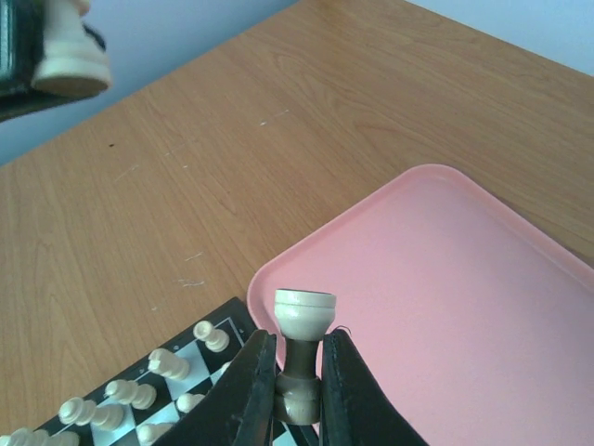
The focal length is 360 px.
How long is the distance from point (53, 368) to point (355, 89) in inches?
16.84

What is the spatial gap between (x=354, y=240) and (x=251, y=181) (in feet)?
0.451

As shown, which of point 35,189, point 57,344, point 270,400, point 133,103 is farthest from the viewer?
point 133,103

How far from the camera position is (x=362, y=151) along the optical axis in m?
0.381

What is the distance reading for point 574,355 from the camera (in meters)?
0.236

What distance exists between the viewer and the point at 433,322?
10.58 inches

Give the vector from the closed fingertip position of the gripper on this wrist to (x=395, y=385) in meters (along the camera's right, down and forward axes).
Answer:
(0.068, 0.079, 0.156)

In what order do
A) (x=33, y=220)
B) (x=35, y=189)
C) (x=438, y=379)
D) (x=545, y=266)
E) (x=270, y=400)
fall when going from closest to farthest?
(x=270, y=400), (x=438, y=379), (x=545, y=266), (x=33, y=220), (x=35, y=189)

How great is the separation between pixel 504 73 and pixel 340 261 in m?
0.287

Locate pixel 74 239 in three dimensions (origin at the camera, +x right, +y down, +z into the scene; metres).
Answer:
(-0.253, 0.019, 0.410)

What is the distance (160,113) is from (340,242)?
0.340 metres

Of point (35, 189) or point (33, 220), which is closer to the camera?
point (33, 220)

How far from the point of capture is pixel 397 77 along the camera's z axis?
434 millimetres

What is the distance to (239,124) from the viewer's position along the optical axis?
45.4 cm

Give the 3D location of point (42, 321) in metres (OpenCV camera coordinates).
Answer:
(-0.253, 0.099, 0.356)

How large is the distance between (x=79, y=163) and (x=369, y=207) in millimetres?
397

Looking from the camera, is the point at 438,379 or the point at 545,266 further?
the point at 545,266

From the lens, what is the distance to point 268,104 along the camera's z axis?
1.515 feet

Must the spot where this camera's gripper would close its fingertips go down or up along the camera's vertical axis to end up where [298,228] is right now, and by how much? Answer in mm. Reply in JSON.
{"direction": "up", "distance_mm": 28}

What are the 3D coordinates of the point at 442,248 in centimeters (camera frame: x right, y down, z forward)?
(11.9, 2.2, 29.8)

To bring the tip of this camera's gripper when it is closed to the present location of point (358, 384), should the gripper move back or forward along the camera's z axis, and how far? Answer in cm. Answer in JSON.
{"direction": "back", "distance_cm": 3.1}

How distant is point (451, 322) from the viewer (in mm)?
265

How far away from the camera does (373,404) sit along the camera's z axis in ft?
0.192

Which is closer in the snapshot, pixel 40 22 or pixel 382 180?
pixel 40 22

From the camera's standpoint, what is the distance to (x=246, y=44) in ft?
1.833

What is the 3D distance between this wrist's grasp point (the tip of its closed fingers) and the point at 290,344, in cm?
0.7

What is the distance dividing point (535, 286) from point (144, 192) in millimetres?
398
